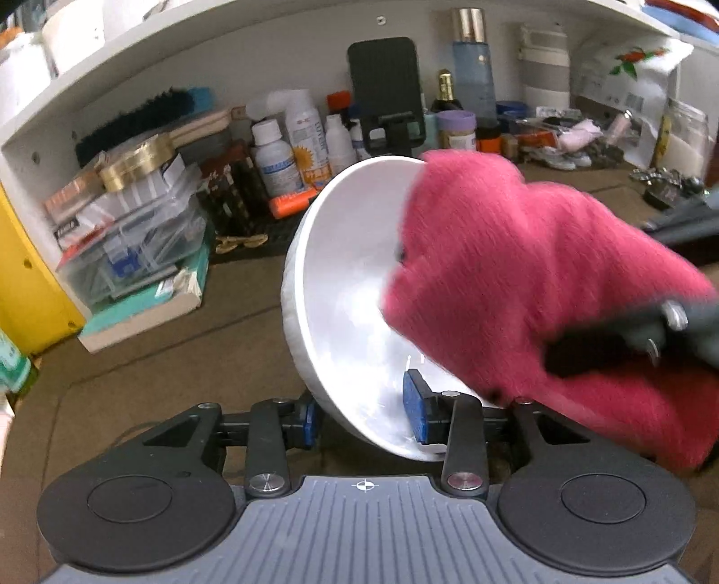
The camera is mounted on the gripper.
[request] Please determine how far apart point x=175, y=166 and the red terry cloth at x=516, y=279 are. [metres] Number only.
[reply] 0.314
